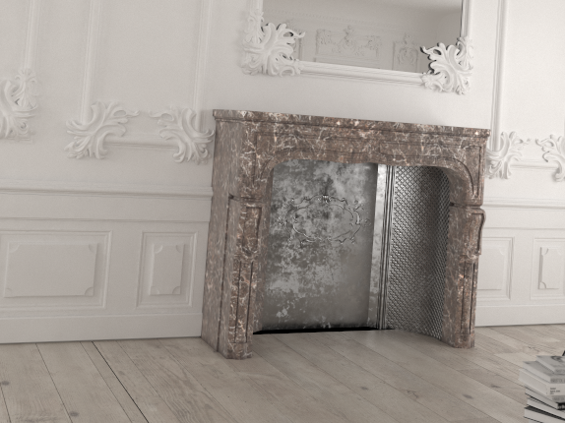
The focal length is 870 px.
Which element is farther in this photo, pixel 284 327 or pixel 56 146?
pixel 284 327

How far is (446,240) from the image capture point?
16.8ft

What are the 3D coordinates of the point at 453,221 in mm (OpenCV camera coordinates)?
(985, 59, 5045)

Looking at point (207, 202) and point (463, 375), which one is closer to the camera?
point (463, 375)

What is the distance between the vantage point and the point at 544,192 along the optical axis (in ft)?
18.7

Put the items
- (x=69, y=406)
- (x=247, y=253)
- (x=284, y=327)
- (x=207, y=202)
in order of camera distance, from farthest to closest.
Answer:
1. (x=284, y=327)
2. (x=207, y=202)
3. (x=247, y=253)
4. (x=69, y=406)

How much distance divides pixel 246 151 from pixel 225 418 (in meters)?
1.35

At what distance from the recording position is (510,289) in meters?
5.67

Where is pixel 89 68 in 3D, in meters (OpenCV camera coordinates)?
(-1.00, -0.74, 4.48)

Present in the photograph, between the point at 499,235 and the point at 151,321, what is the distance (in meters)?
2.27

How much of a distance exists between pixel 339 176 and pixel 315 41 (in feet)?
2.73

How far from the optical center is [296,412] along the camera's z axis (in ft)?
12.4

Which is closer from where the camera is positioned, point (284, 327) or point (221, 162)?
point (221, 162)

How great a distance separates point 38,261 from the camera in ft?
14.9

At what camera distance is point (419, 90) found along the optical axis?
17.3ft

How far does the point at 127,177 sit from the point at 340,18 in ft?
5.03

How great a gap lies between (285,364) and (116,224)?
113cm

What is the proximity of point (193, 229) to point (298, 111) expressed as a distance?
89 cm

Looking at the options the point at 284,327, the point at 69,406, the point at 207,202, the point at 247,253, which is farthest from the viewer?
the point at 284,327

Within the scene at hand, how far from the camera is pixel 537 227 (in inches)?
224

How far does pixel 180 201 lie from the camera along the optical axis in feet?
15.6

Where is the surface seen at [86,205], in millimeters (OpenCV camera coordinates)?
(-1009, -39, 4574)

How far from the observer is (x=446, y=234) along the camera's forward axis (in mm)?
5113
